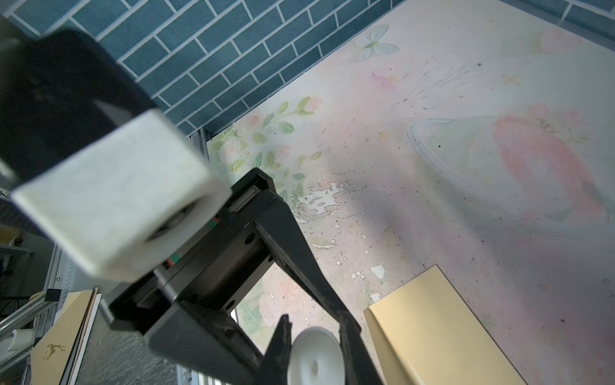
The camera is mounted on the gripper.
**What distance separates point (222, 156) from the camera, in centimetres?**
55.5

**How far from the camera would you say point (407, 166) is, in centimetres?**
37.3

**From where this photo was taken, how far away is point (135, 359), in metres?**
0.417

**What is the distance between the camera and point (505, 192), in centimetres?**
30.8

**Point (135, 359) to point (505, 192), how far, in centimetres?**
69.3

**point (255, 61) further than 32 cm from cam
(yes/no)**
Yes.

